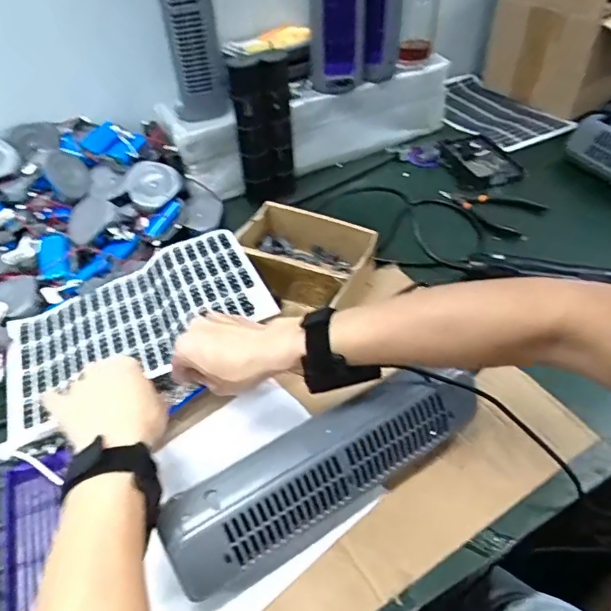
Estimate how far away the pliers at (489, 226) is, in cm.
82.8
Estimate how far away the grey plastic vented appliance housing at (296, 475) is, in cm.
45.8
